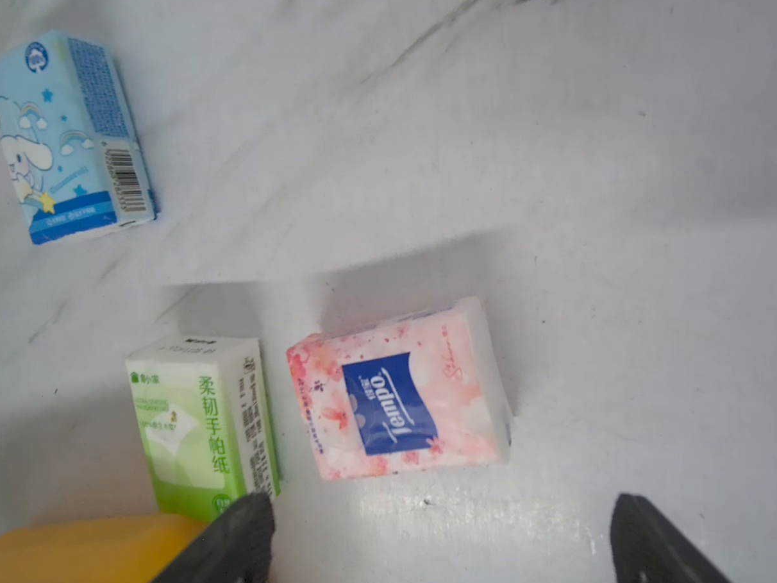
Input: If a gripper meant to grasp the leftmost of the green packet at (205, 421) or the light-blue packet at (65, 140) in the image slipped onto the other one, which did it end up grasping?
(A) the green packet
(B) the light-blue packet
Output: A
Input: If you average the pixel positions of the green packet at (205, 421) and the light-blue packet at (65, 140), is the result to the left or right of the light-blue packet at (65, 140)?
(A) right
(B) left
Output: A
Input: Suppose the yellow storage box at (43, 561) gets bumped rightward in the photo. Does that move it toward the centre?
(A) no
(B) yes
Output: B
